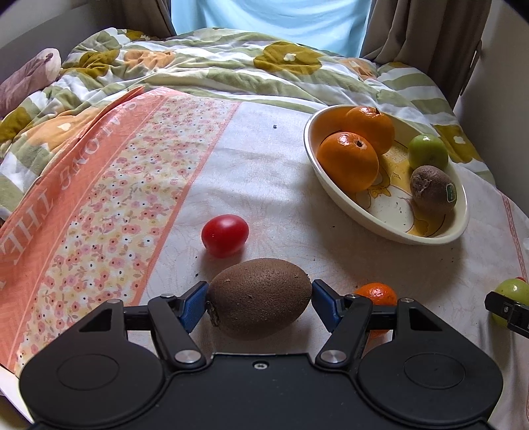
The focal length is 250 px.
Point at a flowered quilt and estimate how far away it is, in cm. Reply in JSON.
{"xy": [231, 66], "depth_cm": 74.7}
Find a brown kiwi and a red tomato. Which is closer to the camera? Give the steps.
Brown kiwi: pixel (260, 303), depth ≈ 12.1 cm
Red tomato: pixel (225, 235), depth ≈ 17.0 cm
Compare the depths: 12.1 < 17.0
Closer: brown kiwi
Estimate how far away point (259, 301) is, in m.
0.121
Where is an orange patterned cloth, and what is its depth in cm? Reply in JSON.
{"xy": [99, 185], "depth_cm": 21.4}
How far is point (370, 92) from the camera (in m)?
0.667
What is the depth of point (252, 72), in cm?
70.4
